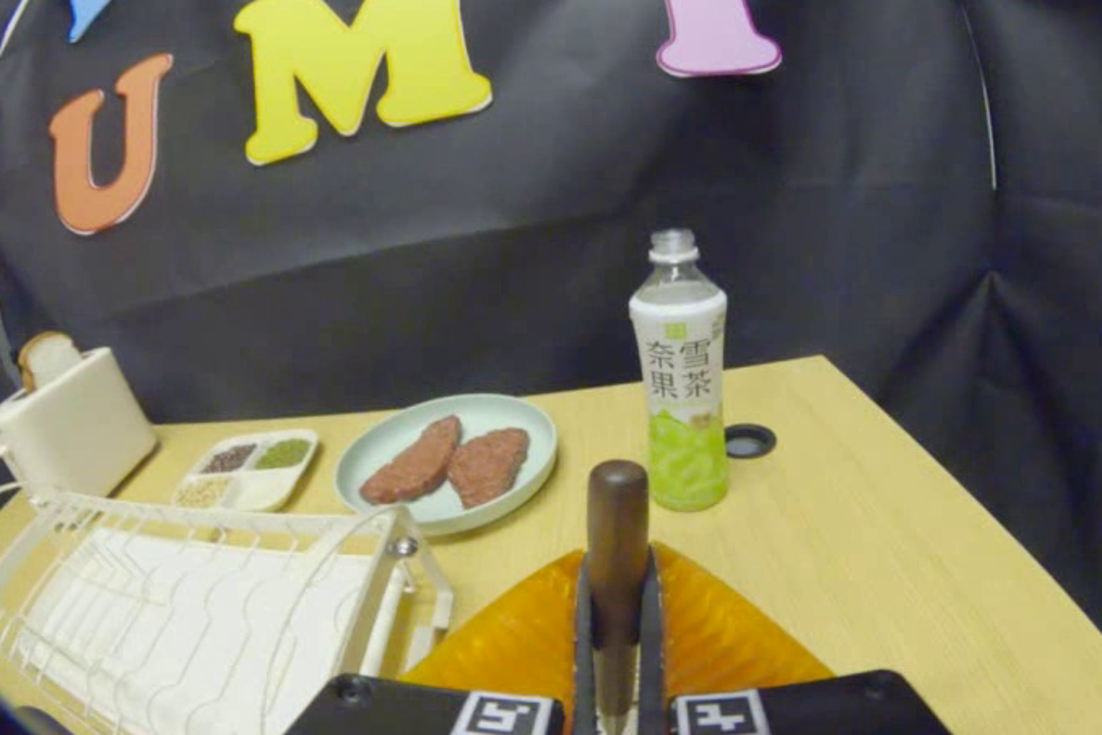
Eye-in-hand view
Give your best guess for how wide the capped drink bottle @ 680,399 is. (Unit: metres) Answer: around 0.047 metres
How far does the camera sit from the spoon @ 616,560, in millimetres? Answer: around 109 millimetres
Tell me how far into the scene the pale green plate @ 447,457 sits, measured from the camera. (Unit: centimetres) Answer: around 42.4 centimetres
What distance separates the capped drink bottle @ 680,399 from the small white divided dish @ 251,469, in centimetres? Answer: around 45.6 centimetres
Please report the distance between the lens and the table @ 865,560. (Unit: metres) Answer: around 0.280 metres
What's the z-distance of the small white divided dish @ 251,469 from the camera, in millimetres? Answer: around 436 millimetres
